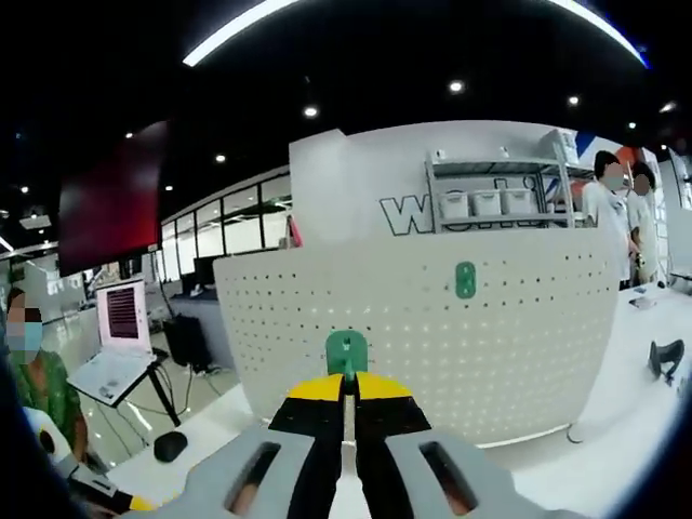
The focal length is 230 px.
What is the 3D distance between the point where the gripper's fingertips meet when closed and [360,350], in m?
0.009

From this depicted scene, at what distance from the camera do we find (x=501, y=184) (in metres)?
2.149

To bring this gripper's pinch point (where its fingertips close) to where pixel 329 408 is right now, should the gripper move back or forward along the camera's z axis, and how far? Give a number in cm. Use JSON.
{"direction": "back", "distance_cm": 5.3}

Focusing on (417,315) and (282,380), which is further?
(282,380)

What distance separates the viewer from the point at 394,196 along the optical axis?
2568 millimetres

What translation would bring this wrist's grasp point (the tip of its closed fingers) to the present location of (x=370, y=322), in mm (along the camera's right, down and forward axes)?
(16, 18, 169)

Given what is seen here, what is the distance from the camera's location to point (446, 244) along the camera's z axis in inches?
9.95

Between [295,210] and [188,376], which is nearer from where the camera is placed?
[188,376]

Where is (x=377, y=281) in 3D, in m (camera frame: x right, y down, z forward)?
(0.035, 0.018, 0.286)

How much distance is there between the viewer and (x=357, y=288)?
296 millimetres

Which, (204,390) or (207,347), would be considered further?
(207,347)

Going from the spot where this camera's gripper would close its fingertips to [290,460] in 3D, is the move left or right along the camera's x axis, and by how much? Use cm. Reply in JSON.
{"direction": "left", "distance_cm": 2.7}

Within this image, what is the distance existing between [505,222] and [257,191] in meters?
3.877

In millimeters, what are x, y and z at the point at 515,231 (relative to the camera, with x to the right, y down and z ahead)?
(199, -43, 221)

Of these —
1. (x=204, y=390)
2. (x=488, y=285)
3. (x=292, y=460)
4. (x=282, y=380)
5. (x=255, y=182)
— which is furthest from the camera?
(x=255, y=182)

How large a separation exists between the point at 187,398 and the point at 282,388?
1.936m

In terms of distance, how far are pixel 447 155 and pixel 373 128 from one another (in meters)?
0.984

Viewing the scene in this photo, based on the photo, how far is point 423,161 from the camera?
2415mm

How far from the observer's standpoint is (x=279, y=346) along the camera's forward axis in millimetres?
354

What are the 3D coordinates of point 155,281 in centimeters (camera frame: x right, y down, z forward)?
(-437.6, 31.5, 374.9)

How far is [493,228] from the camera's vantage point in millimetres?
2249

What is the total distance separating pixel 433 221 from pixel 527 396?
8.030 feet

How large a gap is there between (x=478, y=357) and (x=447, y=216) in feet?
6.405

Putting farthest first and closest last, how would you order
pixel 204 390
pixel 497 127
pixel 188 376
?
pixel 497 127
pixel 188 376
pixel 204 390

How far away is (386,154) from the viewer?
2527mm

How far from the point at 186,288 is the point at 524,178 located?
4.320 m

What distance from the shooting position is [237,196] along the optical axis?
12.786ft
